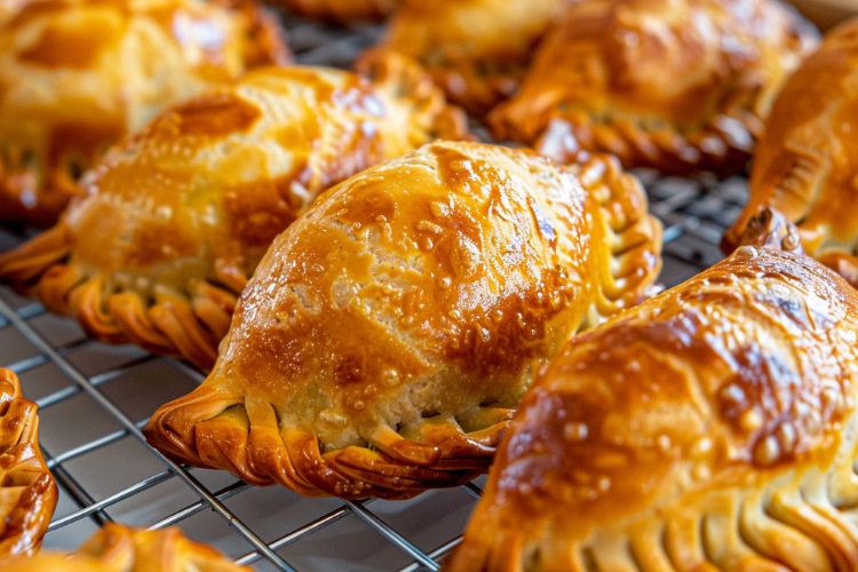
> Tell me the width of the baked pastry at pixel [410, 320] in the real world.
6.7 cm
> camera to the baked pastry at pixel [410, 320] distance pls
34.4 cm
